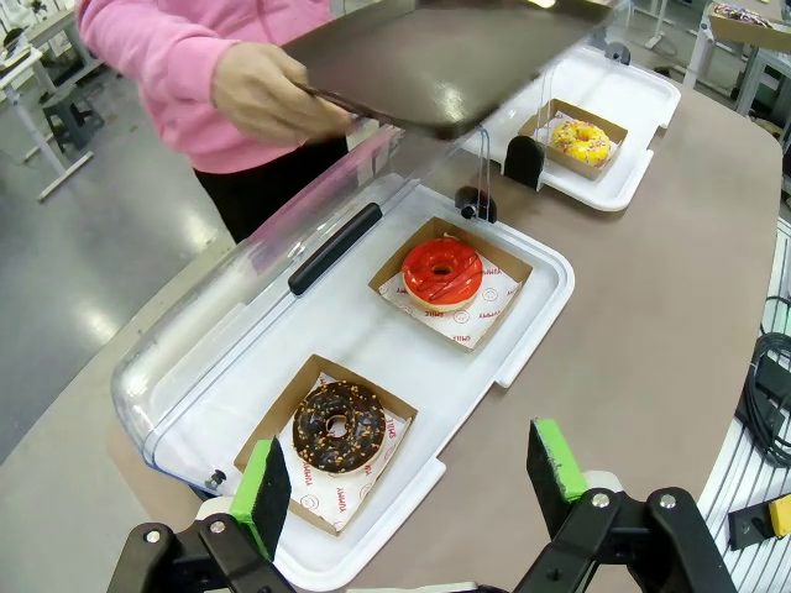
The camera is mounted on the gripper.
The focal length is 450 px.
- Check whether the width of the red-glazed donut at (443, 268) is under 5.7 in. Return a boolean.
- True
